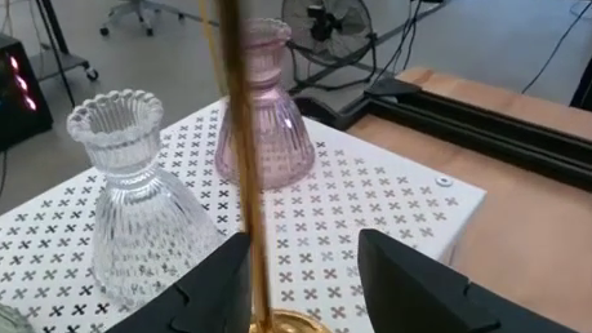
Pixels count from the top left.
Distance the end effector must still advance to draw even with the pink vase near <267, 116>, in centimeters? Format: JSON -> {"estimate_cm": 15.5}
